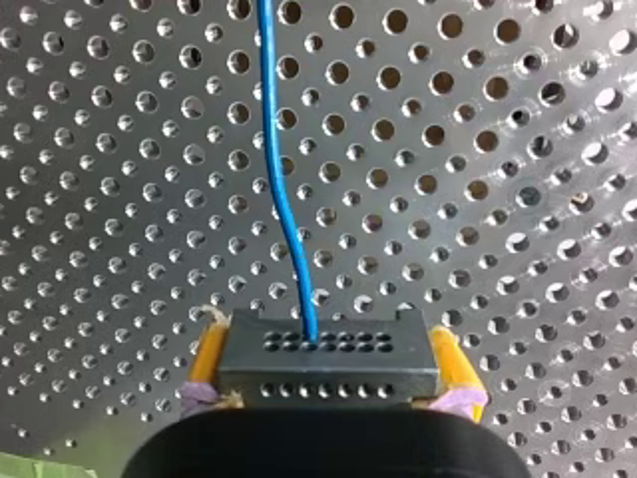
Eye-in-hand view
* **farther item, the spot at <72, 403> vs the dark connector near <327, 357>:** the spot at <72, 403>
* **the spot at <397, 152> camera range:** 233 millimeters
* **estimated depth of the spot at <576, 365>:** 252 millimeters
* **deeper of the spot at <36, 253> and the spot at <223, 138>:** the spot at <36, 253>
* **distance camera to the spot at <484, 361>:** 269 millimeters
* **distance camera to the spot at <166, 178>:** 258 millimeters
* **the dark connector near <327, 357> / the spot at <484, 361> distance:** 175 millimeters
